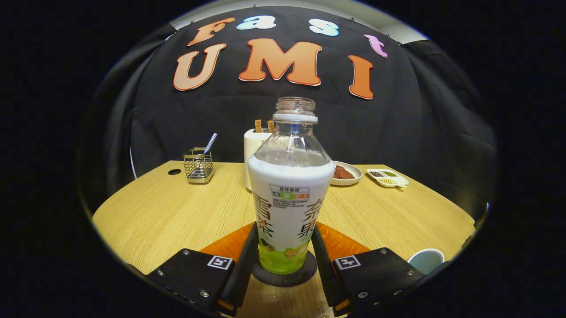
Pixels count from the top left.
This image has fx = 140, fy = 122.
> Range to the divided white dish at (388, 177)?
roughly 42.2cm
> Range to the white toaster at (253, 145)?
roughly 30.4cm
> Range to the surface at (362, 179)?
roughly 41.9cm
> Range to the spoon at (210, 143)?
roughly 37.4cm
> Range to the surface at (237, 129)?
roughly 51.4cm
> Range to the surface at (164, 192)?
roughly 26.3cm
